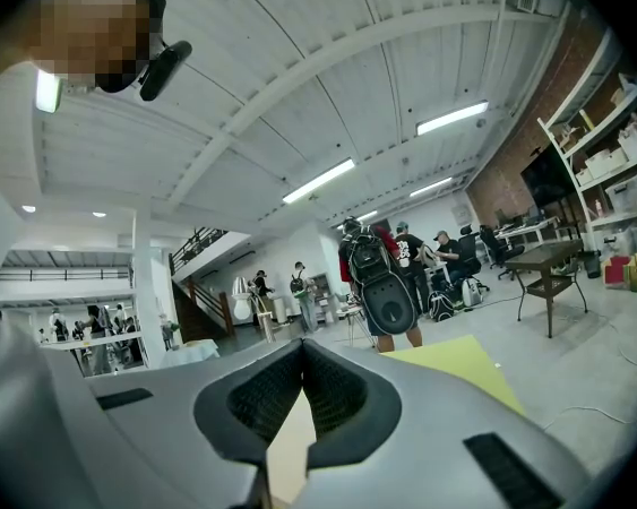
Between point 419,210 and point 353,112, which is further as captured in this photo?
point 419,210

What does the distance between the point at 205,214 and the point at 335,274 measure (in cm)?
340.2

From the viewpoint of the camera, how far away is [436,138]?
98.53 inches

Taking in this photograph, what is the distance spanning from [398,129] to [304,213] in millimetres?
2724

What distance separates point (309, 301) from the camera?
380.4cm

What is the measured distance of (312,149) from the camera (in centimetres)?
226.0

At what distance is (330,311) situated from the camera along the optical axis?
4.053 meters

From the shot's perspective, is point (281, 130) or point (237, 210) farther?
point (237, 210)

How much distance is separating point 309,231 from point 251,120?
3389mm

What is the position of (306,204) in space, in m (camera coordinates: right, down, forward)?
(-0.275, -1.146, 3.801)

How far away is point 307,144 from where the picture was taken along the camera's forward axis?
6.958ft

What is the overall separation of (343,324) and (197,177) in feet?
12.555

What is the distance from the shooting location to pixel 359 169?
3.028 metres

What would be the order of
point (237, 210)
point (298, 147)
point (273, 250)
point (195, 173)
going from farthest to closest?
1. point (273, 250)
2. point (237, 210)
3. point (298, 147)
4. point (195, 173)

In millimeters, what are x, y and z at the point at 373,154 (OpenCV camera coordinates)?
(978, -1735, 2699)

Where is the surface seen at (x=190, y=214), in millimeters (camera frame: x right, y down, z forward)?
(-2148, -697, 2425)

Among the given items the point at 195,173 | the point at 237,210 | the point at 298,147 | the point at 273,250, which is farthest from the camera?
the point at 273,250

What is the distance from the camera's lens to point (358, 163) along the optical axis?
2862 millimetres

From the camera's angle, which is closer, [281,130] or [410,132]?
[281,130]

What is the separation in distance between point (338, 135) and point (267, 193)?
1586mm

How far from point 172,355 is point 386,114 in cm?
396.7

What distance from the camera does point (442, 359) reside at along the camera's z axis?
374 mm

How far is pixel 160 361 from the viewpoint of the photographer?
49.73 inches
